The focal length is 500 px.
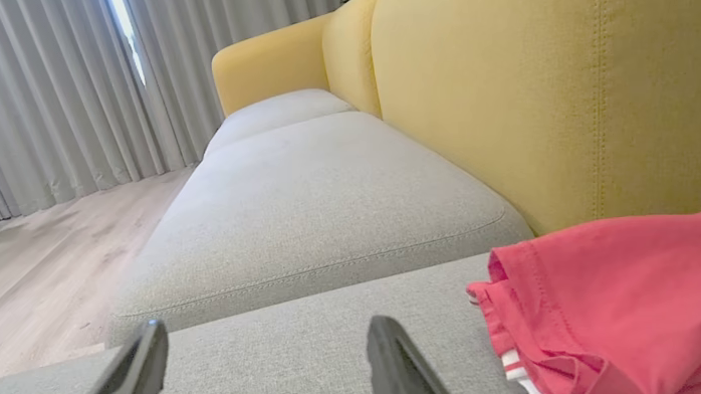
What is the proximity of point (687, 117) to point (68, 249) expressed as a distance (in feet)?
7.756

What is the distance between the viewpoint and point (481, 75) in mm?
762

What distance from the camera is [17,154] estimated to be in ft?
11.167

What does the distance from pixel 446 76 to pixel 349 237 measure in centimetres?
42.4

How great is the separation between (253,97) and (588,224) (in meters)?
2.643

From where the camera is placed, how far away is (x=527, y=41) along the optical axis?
0.622m

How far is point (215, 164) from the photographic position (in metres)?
1.260

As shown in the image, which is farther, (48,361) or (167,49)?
(167,49)

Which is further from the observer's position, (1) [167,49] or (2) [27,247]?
(1) [167,49]

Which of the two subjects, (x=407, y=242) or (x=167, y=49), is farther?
(x=167, y=49)

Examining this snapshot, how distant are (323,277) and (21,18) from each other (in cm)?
367.3

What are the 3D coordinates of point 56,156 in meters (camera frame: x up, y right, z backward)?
(0.331, -2.156, -3.459)

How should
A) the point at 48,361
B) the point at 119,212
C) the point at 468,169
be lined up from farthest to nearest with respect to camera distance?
the point at 119,212
the point at 48,361
the point at 468,169

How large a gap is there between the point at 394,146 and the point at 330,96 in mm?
1199

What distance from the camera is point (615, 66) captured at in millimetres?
534

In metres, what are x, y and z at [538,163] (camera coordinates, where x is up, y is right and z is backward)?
(0.035, 0.214, -0.634)

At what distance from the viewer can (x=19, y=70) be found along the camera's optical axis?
3299 millimetres

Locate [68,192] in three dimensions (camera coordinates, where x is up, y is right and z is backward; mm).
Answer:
(67, -2128, -3534)

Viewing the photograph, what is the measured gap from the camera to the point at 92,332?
1.284 m

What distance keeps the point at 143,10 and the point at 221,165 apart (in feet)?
8.822

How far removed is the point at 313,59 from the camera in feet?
8.934

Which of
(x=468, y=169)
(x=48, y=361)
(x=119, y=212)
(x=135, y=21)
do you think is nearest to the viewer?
(x=468, y=169)

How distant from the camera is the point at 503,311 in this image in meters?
0.254
